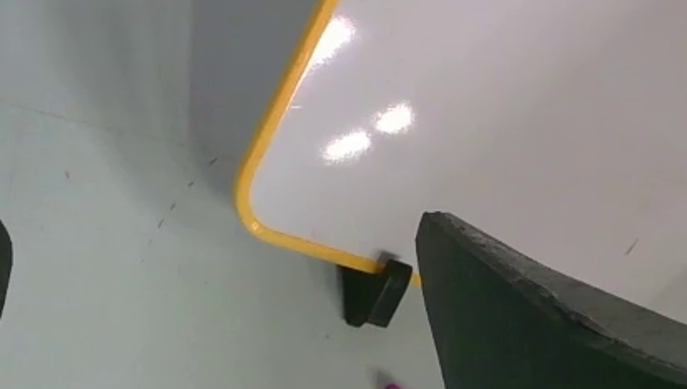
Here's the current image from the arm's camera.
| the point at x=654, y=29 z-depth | 36cm |
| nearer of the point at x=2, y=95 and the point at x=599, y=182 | The point at x=2, y=95 |
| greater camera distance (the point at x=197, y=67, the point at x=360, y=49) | The point at x=197, y=67 |
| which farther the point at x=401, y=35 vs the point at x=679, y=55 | The point at x=679, y=55 |
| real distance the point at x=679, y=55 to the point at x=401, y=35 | 17cm |
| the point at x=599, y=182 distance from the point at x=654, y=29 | 8cm |
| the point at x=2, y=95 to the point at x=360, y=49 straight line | 14cm |
